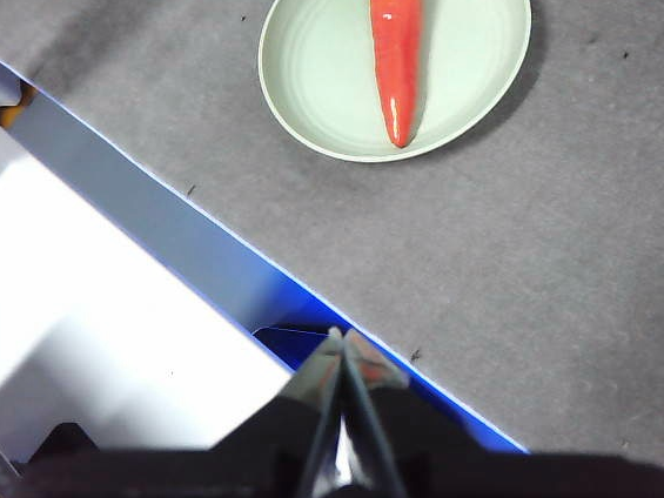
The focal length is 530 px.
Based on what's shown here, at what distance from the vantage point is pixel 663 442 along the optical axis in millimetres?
291

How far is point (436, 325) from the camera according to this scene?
0.342 m

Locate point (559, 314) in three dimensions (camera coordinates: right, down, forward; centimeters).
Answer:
(13.9, 4.0, 32.2)

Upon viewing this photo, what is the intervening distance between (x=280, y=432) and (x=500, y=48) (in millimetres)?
357

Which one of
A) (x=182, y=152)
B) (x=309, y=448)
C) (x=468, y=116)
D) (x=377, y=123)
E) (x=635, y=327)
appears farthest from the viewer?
(x=182, y=152)

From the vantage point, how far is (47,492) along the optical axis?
5.3 cm

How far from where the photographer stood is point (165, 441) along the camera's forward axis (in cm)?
37.9

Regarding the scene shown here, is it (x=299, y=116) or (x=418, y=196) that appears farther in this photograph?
(x=299, y=116)

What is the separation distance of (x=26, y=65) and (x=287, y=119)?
28.8cm

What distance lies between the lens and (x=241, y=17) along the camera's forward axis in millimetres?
454

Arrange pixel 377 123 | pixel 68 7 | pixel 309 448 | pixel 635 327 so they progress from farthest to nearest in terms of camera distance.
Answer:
pixel 68 7, pixel 377 123, pixel 635 327, pixel 309 448

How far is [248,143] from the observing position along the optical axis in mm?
418

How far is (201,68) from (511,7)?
0.250 metres

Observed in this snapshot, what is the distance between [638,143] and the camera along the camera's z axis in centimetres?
33.4

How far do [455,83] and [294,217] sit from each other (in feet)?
0.496

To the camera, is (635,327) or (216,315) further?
(216,315)

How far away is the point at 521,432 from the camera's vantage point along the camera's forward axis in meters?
0.312

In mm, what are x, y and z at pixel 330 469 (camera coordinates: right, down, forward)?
(0, 47, 113)

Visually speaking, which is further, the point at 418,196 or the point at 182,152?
the point at 182,152

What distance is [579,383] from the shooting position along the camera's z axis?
0.310m

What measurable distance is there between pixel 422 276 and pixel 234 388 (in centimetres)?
15.3

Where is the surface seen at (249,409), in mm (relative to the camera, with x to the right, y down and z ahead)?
(-57, 112, 373)

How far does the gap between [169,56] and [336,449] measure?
0.427 metres
